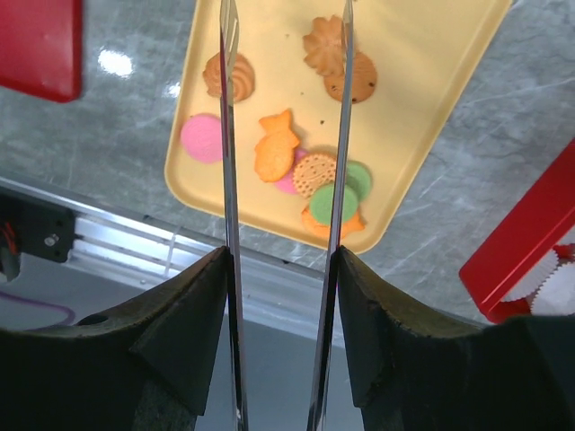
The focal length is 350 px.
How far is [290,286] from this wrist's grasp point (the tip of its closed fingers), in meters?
0.264

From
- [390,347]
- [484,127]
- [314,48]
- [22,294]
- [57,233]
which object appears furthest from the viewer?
[22,294]

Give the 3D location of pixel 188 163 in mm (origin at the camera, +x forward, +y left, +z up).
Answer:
(336, 101, 47)

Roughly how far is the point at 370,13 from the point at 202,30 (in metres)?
0.133

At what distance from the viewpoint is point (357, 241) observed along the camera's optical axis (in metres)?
0.369

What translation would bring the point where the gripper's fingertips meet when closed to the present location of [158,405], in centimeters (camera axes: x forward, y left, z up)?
(-7.2, 2.4, -2.4)

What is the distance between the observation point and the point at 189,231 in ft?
1.236

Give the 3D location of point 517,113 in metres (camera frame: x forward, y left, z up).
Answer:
(0.308, -0.197, 0.088)

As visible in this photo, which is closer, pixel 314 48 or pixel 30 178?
pixel 314 48

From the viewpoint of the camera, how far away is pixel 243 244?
1.255 ft

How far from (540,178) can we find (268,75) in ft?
0.894

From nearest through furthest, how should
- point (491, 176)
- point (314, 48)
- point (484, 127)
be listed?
point (314, 48), point (484, 127), point (491, 176)

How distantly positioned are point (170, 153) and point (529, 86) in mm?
319

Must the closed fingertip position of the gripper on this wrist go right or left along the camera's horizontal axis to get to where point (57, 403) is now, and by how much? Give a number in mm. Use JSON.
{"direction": "left", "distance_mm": 28}

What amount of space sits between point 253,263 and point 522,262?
0.262 m

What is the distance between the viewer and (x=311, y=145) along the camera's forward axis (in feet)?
1.063

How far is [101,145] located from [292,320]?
28.2cm

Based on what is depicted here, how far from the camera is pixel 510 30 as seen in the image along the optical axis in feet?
0.911

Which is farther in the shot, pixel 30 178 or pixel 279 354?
pixel 279 354

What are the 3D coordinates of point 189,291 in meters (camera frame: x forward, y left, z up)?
(0.098, 0.029, -0.022)

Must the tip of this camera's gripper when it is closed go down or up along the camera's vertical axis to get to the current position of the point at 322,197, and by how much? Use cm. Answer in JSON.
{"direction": "up", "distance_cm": 3.2}

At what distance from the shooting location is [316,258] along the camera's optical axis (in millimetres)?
387

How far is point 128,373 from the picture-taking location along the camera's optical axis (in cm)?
6.3

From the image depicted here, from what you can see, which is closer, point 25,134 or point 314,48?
point 314,48

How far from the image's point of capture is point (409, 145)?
1.055 feet

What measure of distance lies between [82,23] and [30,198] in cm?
18.5

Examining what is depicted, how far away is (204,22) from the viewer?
10.92 inches
